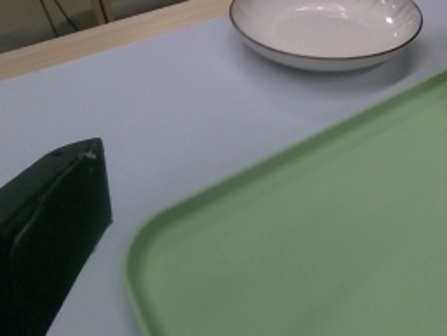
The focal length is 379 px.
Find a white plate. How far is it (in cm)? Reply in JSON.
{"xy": [326, 16], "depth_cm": 40.1}
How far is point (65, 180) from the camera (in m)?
0.072
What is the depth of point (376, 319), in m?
0.181
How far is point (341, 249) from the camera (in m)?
0.208
